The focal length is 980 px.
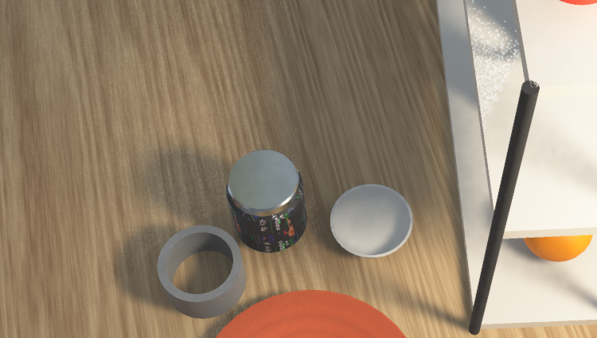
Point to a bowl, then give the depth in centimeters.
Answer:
(371, 221), 115.5 centimeters

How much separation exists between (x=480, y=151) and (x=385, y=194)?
0.13 meters

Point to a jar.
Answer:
(267, 200)

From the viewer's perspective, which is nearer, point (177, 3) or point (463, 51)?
point (463, 51)

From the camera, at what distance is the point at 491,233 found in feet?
2.87

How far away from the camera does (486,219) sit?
44.62 inches

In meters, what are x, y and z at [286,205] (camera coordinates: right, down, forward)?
(-0.013, 0.040, 1.069)

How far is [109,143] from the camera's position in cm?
124.1

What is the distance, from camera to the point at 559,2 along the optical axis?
0.72 metres

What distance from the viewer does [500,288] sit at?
3.572 ft

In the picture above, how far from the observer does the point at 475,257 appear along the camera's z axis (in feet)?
3.64

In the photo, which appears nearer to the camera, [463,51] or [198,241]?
[198,241]

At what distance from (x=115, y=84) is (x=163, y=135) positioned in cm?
10.9

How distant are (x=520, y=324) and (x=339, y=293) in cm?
20.2

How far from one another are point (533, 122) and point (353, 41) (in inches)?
16.27

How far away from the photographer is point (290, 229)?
110.9cm

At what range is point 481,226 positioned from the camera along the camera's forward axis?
3.704 feet

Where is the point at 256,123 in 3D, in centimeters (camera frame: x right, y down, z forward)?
(-5.3, -5.8, 124.2)
